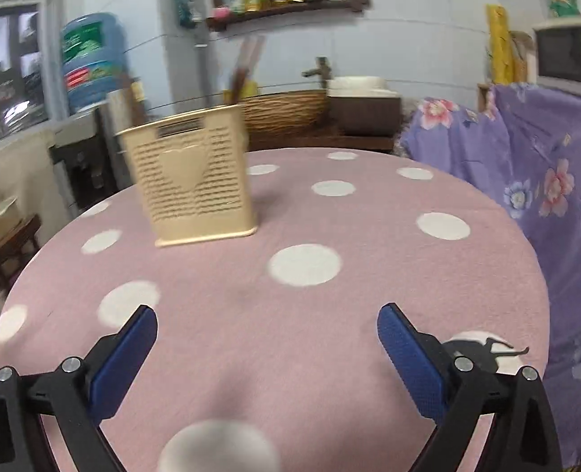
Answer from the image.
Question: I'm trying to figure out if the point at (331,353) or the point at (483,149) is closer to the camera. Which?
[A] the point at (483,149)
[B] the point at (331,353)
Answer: [B] the point at (331,353)

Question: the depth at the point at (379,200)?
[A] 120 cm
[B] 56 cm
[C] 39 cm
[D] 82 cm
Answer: [C] 39 cm

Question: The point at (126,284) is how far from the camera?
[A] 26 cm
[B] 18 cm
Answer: [A] 26 cm

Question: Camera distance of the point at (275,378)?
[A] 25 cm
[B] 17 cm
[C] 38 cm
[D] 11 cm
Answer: [B] 17 cm

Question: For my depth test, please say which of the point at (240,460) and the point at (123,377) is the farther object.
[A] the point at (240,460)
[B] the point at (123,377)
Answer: [A] the point at (240,460)

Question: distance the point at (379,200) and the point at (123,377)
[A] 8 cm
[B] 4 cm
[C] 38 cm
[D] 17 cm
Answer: [C] 38 cm

